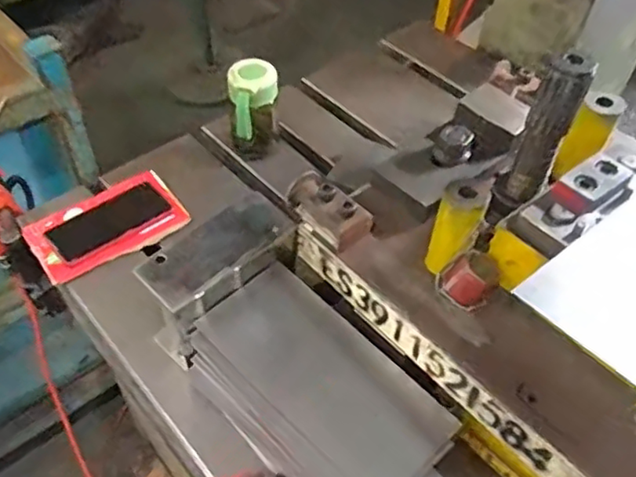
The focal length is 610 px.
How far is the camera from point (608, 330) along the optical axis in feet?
1.564

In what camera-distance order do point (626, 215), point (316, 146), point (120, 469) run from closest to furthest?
point (626, 215), point (316, 146), point (120, 469)

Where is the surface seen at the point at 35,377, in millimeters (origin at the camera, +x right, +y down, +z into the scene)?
(-691, 338, 1415)

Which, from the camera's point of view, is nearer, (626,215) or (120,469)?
(626,215)

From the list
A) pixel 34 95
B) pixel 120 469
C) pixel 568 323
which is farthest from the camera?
pixel 120 469

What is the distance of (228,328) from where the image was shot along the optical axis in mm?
625

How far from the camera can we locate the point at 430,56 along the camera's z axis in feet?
3.960

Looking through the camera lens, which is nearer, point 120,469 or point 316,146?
point 316,146

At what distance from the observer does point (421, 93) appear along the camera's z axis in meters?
1.071

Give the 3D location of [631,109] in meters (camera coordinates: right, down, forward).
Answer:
(0.643, -0.257, 1.362)

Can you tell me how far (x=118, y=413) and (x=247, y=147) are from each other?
3.574 ft

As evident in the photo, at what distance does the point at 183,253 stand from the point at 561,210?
0.357 m

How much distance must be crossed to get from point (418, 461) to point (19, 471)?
141.6cm

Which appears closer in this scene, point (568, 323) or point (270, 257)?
point (568, 323)

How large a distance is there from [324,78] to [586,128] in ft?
1.703

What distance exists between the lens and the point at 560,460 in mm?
493

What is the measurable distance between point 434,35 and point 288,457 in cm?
88.2

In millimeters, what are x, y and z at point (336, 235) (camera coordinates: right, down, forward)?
(16, 0, 620)

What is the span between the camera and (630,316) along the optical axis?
485mm

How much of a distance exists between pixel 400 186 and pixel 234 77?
324mm

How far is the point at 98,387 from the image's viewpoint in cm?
163.6

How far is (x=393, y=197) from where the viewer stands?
70.1cm

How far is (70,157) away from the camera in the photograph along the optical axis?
119.1 centimetres
